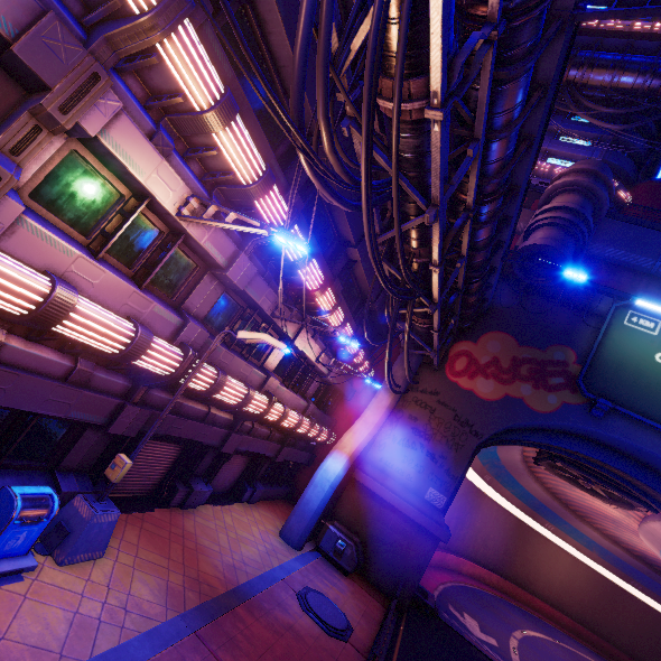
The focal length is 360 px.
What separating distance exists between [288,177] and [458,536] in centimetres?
3584

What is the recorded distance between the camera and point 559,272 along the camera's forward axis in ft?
56.6

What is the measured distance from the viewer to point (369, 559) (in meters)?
17.2

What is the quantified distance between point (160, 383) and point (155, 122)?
19.0 ft

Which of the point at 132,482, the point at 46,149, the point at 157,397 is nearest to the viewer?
the point at 46,149

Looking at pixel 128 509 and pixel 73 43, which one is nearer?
pixel 73 43

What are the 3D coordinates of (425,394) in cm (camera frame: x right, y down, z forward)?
(530, 360, 2000)

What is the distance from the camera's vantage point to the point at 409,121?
276 inches

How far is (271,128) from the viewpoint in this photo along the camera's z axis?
962cm

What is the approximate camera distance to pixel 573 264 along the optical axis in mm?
18664

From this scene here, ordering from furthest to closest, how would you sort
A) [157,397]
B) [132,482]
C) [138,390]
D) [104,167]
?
[132,482]
[157,397]
[138,390]
[104,167]

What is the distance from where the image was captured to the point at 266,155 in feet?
29.3

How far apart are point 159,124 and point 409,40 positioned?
15.6 feet

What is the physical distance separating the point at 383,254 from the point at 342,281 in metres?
4.28

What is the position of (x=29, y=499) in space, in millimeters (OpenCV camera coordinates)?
(-5565, 3120, 6675)

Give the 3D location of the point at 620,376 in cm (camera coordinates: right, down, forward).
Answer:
(1406, 225, 1730)

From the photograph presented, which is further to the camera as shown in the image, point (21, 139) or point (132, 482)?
point (132, 482)

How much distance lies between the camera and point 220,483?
1529 cm

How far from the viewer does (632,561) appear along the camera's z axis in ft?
138

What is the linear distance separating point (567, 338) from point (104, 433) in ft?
69.4

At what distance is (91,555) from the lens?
780 centimetres

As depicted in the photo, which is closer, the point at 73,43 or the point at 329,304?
the point at 73,43

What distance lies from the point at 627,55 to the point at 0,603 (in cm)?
4926
